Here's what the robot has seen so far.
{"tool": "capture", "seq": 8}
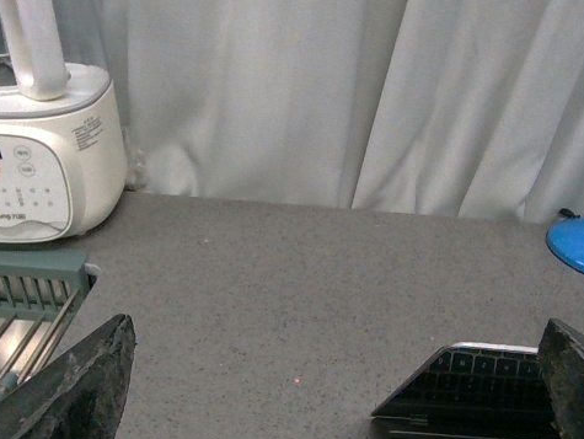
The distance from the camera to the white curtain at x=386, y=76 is 0.622 metres.
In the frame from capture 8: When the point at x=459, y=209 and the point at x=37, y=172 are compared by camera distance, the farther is the point at x=459, y=209.
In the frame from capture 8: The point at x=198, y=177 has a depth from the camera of 0.739 metres.
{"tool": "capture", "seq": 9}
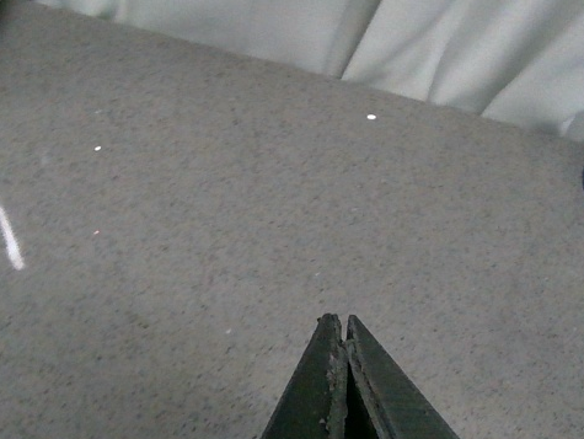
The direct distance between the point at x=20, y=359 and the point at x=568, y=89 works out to 0.522 metres.
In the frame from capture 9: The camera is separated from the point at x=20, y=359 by 0.305 metres.
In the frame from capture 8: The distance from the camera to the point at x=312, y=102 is 0.647 metres.
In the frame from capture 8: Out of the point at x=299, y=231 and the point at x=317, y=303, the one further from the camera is the point at x=299, y=231.
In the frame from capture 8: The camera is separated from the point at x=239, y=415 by 0.410 metres.
